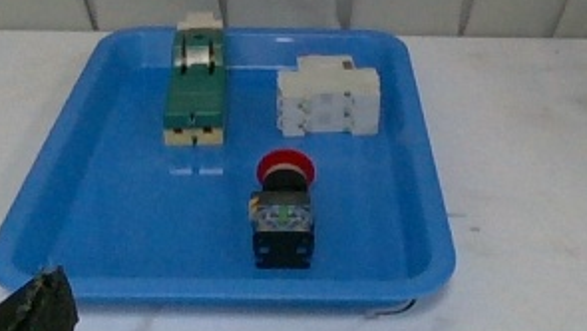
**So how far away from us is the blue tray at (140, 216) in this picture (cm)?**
Around 53.0 centimetres.

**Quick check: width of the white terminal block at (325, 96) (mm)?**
74 millimetres, roughly.

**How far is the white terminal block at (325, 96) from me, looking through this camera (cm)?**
It's about 59.6 centimetres away.

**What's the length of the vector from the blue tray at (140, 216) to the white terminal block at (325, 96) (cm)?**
Just about 16.2 centimetres.

